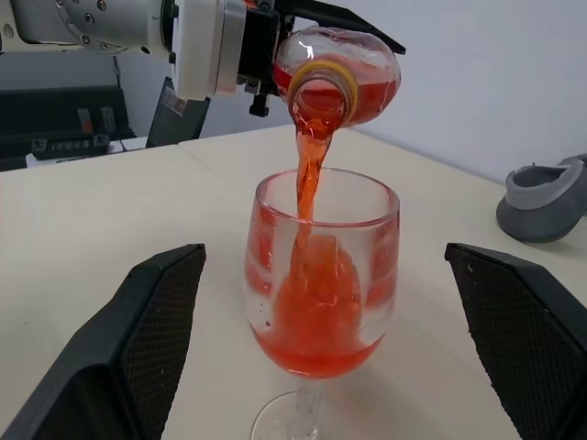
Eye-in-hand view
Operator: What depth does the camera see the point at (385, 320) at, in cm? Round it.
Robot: About 17 centimeters
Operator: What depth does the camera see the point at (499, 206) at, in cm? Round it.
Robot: About 49 centimeters
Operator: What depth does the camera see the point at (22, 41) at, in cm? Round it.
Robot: About 23 centimeters
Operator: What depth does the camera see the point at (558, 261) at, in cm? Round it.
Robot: About 41 centimeters
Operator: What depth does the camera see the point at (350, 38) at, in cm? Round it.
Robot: About 18 centimeters
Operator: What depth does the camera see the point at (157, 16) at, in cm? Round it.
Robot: About 20 centimeters
